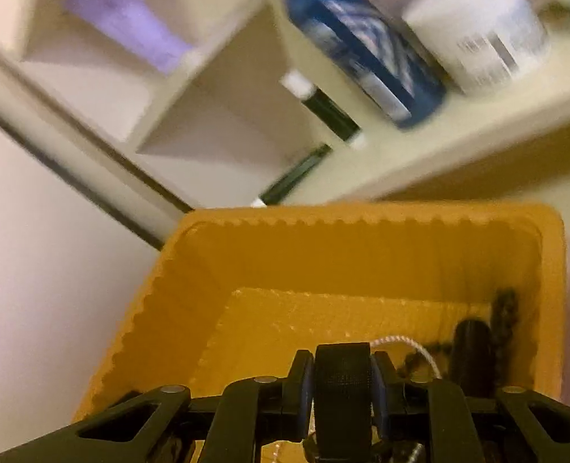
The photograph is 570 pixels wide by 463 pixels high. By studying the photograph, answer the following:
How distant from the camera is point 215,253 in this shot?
13.41 inches

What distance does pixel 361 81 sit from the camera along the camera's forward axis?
23.6 centimetres

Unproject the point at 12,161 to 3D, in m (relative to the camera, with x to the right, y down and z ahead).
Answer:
(-0.350, -0.093, 0.456)

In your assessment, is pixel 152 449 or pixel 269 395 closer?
pixel 152 449

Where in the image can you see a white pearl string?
(428,359)

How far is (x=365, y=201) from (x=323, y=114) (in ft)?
0.234

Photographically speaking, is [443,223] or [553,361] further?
[443,223]

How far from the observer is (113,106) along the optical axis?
31.5 centimetres

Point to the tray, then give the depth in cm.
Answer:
[343,253], 27.3 cm

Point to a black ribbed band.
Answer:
(343, 394)

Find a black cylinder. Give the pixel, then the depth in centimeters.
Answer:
(473,355), 19.2 centimeters

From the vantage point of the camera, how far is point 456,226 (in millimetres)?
218

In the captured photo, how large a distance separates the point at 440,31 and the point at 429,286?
153 millimetres

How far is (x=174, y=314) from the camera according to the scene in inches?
12.45

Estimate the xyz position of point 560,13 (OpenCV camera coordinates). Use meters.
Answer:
(0.153, -0.130, 0.183)

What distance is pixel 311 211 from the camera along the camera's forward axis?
0.906 ft

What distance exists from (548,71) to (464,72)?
0.045m

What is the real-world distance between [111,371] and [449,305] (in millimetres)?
235

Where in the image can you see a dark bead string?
(507, 309)

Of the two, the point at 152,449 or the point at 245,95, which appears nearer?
the point at 152,449

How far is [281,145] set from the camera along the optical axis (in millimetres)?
392

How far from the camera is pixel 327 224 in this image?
26.5 centimetres
